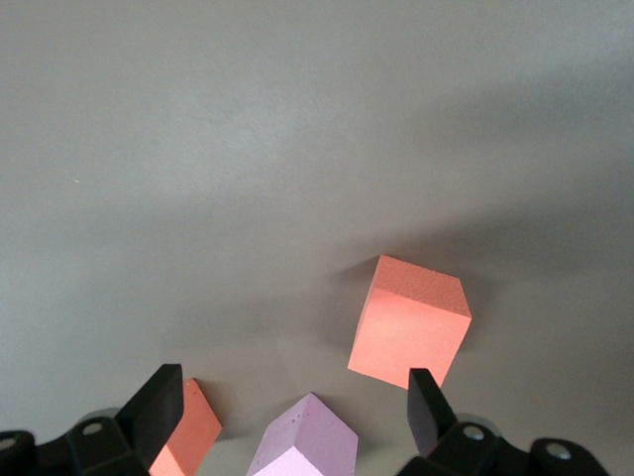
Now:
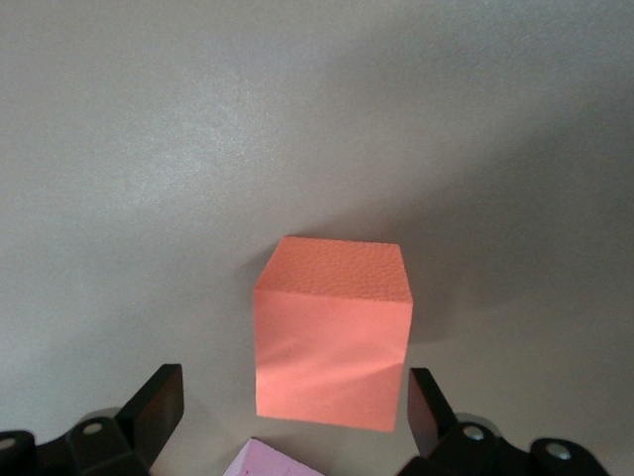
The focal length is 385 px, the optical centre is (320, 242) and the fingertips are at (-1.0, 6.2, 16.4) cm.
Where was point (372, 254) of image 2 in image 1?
[443, 281]
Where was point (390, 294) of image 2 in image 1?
[457, 309]
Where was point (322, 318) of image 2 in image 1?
[412, 315]
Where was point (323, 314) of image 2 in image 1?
[413, 313]
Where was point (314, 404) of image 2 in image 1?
[389, 369]
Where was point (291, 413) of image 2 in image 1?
[371, 372]
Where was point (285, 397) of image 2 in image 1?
[371, 360]
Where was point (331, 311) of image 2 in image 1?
[419, 312]
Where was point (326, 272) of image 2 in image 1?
[415, 286]
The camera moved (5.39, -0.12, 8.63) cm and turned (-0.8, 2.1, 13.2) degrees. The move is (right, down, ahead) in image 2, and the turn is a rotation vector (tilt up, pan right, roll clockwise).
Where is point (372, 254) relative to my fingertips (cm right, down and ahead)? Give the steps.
Match in image 1: (443, 281)
Lens distortion: small
Without the rotation = (443, 281) rotated by (0.8, -2.1, -13.2) degrees = (433, 248)
Parallax in x = 433 - 372 = 61 px
Pixels from centre = 433 - 320 = 113 px
Depth = (focal length * move right - pixels from centre * move ahead) / parallax = (385 * 5.39 - 113 * 8.63) / 61 = (2075.15 - 975.19) / 61 = 1099.96 / 61 = 18.0 cm
Right of the camera = (x - centre x) * depth / focal length = (372 - 320) * 18.0 / 385 = 2.4 cm
Down from the camera = (y - centre y) * depth / focal length = (254 - 242) * 18.0 / 385 = 0.6 cm
From the fingertips = (right, down, depth) - fingertips = (2.4, 0.6, 18.0) - (-1.0, 6.2, 16.4) = (3.4, -5.6, 1.6) cm
Between the fingers? no
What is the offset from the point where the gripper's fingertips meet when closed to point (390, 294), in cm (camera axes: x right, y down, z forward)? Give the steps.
Match in image 1: (457, 309)
Lens distortion: small
Without the rotation = (457, 309) rotated by (0.8, -2.1, -13.2) degrees = (452, 272)
Parallax in x = 452 - 390 = 62 px
Pixels from centre = 452 - 320 = 132 px
Depth = (focal length * move right - pixels from centre * move ahead) / parallax = (385 * 5.39 - 132 * 8.63) / 62 = (2075.15 - 1139.16) / 62 = 935.99 / 62 = 15.1 cm
Right of the camera = (x - centre x) * depth / focal length = (390 - 320) * 15.1 / 385 = 2.7 cm
Down from the camera = (y - centre y) * depth / focal length = (294 - 242) * 15.1 / 385 = 2.0 cm
From the fingertips = (right, down, depth) - fingertips = (2.7, 2.0, 15.1) - (-1.0, 6.2, 16.4) = (3.7, -4.2, -1.3) cm
Between the fingers? no
